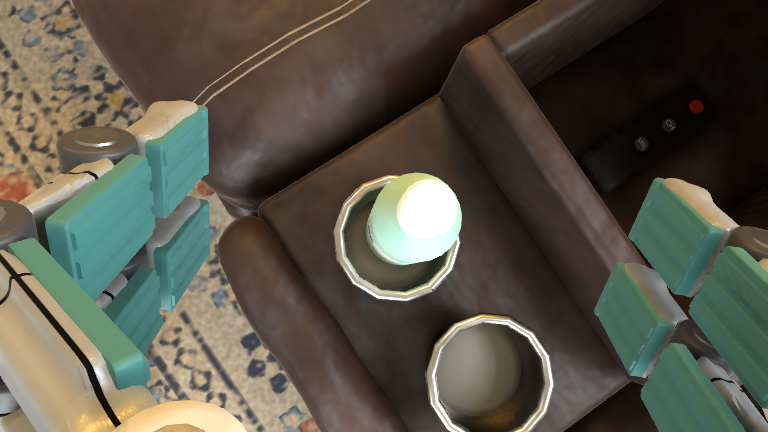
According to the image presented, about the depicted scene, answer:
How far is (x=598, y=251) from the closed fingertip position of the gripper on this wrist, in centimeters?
23.3

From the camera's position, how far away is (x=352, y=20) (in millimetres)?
425

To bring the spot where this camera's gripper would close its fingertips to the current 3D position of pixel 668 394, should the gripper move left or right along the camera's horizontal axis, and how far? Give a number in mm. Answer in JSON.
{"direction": "right", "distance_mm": 57}

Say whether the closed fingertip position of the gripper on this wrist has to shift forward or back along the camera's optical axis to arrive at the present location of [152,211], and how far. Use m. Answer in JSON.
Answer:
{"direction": "back", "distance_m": 0.030}

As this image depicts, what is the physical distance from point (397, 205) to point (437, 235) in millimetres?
29

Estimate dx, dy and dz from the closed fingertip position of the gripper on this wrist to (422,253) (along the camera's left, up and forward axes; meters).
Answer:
(-0.012, -0.021, 0.152)

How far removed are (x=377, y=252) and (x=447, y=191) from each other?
12.1cm

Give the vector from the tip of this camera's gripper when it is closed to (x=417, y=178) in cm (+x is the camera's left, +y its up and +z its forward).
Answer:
(-1.0, 2.3, 15.6)

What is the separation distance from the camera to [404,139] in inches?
16.82

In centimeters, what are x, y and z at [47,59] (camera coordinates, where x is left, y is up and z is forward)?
(55.2, 25.7, 84.5)

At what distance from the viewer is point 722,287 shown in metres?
0.109

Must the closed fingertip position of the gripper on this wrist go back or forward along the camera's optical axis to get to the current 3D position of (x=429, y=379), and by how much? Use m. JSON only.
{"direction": "forward", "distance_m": 0.211}

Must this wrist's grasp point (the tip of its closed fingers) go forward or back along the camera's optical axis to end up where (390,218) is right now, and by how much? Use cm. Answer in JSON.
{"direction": "forward", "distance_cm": 14.6}

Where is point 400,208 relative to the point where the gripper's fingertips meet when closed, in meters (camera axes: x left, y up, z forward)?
(0.002, 0.004, 0.117)

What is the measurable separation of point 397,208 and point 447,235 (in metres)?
0.038

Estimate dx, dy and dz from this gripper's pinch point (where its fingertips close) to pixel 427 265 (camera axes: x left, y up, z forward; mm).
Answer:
(-25, -39, 265)

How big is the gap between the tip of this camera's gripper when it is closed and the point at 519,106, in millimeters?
223

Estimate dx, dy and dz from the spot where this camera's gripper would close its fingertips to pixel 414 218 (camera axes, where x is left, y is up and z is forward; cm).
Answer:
(-0.5, -0.1, 11.5)

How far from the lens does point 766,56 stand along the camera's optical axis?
616 millimetres

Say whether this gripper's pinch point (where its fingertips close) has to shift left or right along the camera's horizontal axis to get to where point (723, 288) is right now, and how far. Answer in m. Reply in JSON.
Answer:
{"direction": "right", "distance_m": 0.062}
